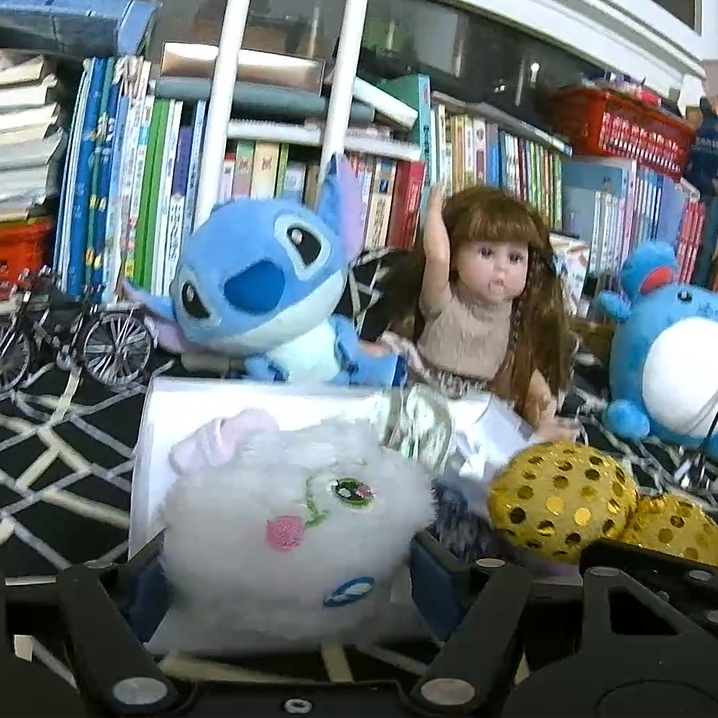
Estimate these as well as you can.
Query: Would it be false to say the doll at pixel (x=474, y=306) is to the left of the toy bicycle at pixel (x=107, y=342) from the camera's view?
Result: yes
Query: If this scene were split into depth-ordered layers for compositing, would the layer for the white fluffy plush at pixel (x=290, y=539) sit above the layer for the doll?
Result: yes
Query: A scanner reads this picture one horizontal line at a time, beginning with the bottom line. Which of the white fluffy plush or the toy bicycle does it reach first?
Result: the white fluffy plush
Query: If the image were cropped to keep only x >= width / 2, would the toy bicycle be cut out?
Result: yes
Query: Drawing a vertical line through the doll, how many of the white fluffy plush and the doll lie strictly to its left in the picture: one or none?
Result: one
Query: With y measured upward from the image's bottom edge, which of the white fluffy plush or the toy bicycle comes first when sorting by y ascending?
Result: the white fluffy plush
